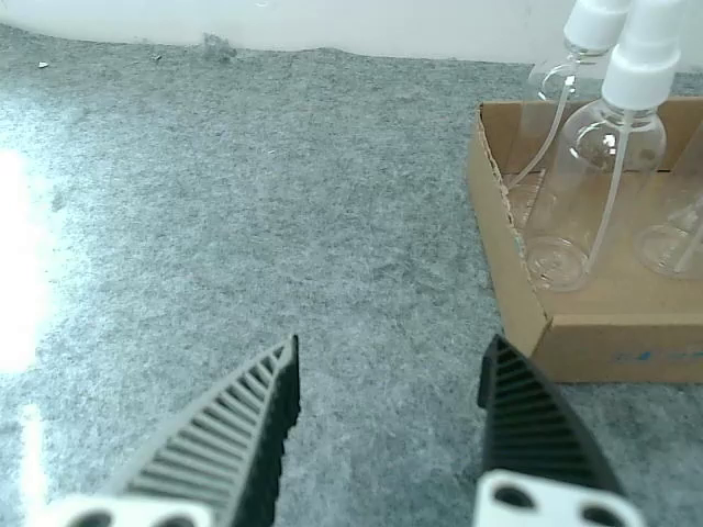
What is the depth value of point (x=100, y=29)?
About 49.5 cm
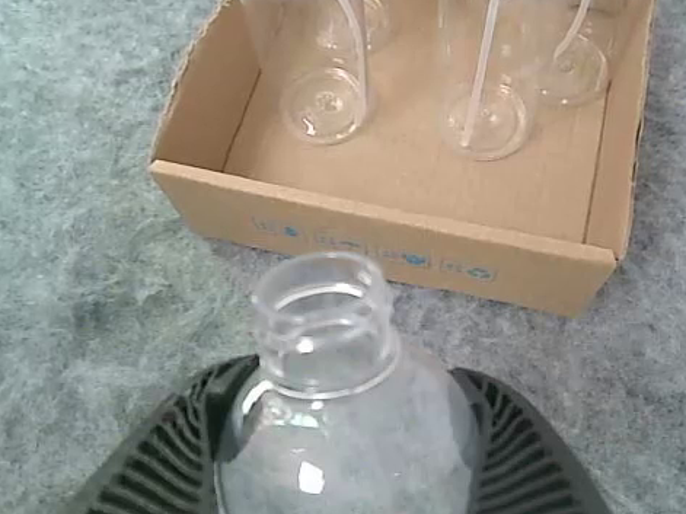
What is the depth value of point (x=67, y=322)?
About 27.0 cm
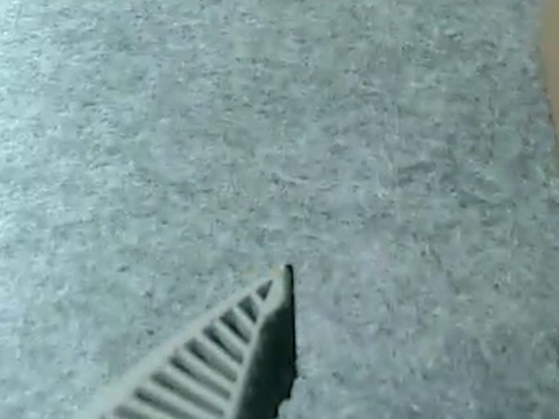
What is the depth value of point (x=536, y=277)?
About 25.3 cm
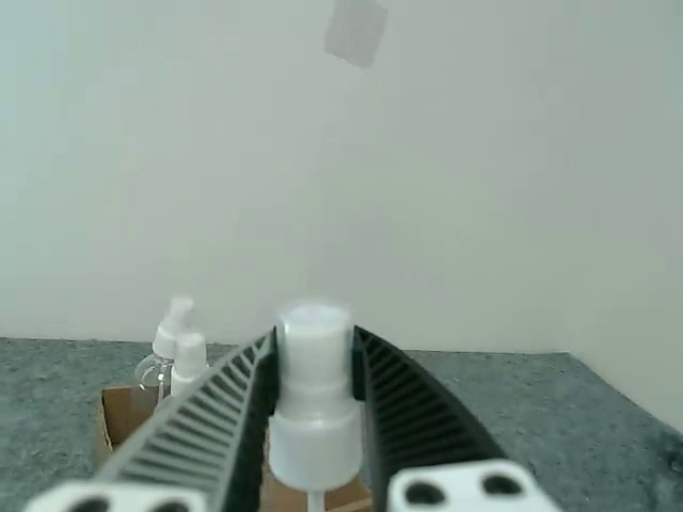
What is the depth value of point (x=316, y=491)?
About 12.9 cm
